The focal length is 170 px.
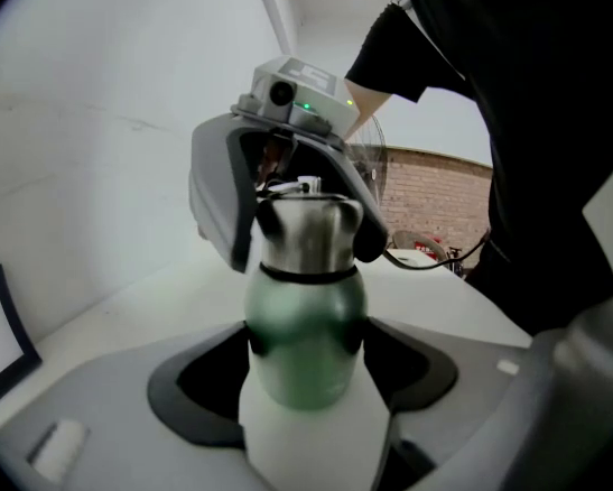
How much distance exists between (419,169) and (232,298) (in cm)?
191.7

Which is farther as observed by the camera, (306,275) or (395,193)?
(395,193)

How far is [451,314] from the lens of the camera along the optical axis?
0.641ft

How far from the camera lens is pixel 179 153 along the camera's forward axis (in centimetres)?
29.1

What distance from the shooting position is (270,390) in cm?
10.4

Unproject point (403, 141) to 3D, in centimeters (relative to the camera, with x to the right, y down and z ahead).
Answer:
(91.8, -96.2, 131.1)

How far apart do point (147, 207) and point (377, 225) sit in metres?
0.371

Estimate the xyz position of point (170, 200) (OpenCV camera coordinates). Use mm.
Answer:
(-288, -96, 293)

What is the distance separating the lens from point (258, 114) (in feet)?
0.341

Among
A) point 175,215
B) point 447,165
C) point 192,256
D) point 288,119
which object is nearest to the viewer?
point 288,119

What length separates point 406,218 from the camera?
1.600 meters

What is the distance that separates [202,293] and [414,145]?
189.9cm

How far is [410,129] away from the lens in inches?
49.90

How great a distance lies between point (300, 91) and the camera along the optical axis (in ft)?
0.347

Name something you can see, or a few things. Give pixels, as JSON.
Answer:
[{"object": "dark band", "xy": [305, 277]}]

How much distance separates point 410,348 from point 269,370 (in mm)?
89

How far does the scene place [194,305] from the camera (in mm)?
204

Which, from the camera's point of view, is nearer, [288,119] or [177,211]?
[288,119]
